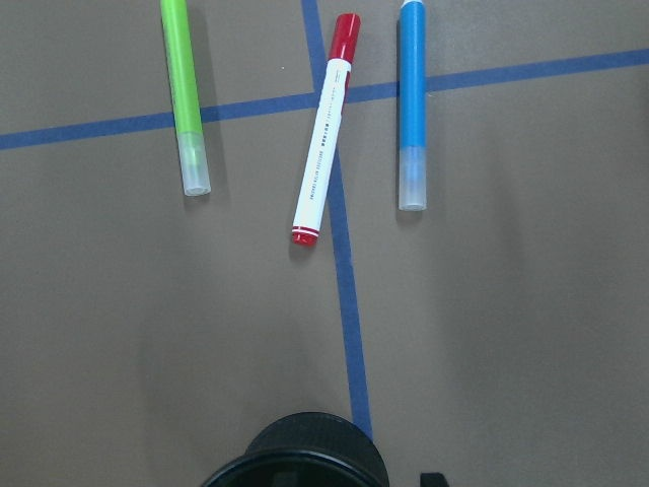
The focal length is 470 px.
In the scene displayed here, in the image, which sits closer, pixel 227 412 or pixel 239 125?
pixel 227 412

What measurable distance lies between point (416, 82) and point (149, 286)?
0.645 ft

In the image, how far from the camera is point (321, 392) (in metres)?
0.26

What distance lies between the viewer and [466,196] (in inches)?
10.84

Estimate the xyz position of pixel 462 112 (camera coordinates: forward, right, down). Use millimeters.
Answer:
(285, 84, -81)

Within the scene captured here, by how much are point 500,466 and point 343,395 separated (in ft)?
0.29

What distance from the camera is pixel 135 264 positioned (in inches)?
10.88

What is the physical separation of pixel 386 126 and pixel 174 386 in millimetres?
195

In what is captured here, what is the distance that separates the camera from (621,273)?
26.3 cm

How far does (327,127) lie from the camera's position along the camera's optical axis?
272 millimetres

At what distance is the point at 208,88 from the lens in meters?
0.30

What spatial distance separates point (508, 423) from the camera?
0.25 m

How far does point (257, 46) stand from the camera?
11.79 inches

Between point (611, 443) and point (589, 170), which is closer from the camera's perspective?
point (611, 443)

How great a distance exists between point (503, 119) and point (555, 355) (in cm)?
14.0

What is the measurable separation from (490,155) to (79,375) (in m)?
0.27

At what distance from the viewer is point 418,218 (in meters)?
0.27

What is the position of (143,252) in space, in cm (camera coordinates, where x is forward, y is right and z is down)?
(27.8, -10.7, 0.4)

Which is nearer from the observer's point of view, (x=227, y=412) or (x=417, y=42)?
(x=227, y=412)

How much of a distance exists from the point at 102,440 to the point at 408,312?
183 mm

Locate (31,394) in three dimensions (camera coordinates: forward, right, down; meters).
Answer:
(0.265, -0.165, 0.084)
